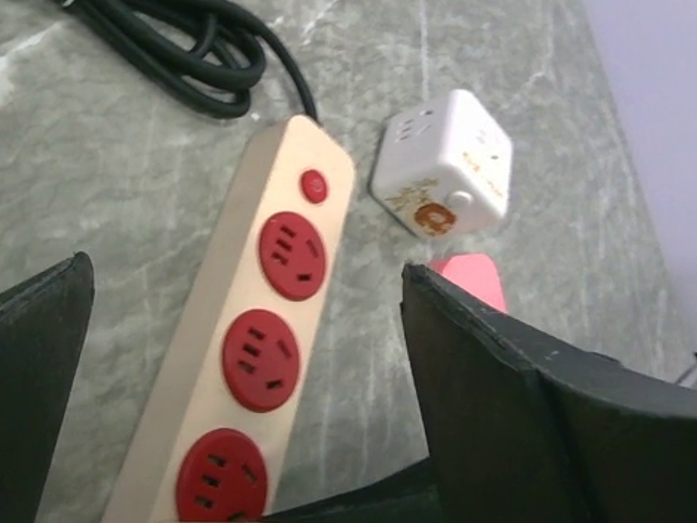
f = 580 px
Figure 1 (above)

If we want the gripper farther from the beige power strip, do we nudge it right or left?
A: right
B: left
A
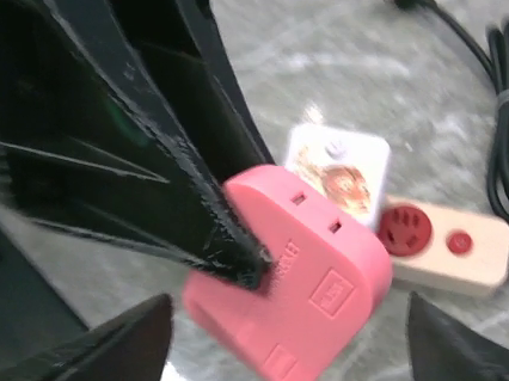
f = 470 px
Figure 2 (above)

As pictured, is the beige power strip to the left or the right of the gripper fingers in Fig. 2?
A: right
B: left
A
